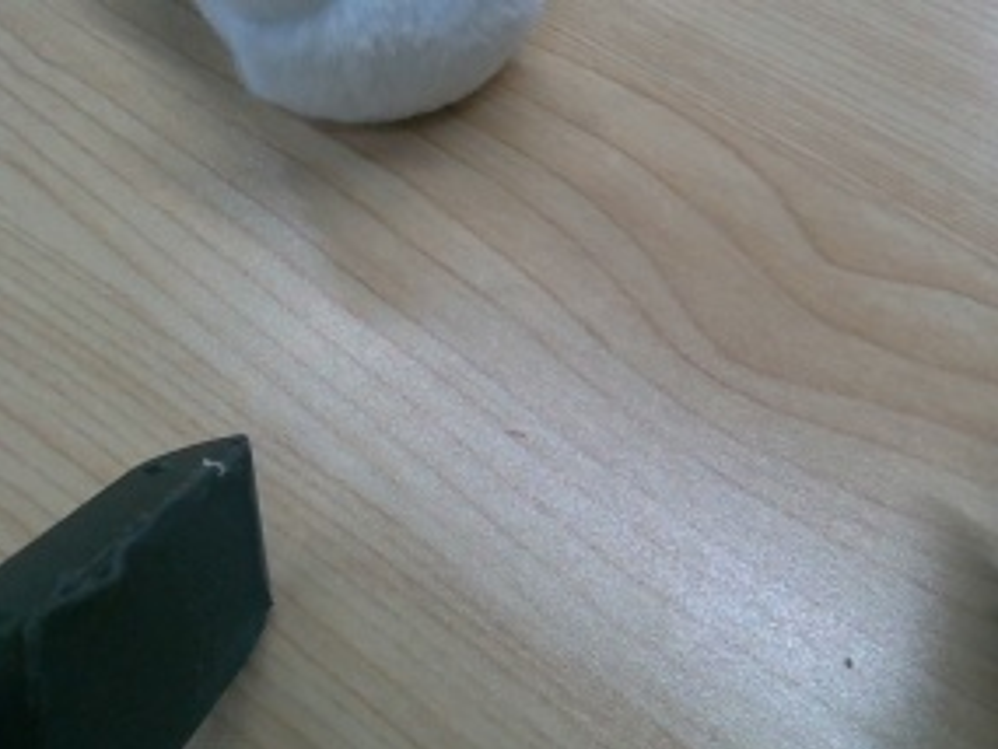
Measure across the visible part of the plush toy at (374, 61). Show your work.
Physical span ≈ 3.9 cm
Edge pixels: (236, 61), (506, 61)
Span in the image = 506 - 236 = 270 px
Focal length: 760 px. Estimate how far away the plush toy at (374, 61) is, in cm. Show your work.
Depth = focal length * physical span / span in the image = 760 * 3.9 / 270 = 11.0 cm
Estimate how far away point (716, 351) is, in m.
0.114
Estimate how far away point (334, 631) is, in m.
0.096
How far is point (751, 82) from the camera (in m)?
0.139
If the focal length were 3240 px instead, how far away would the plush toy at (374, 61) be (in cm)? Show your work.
Depth = focal length * physical span / span in the image = 3240 * 3.9 / 270 = 46.8 cm
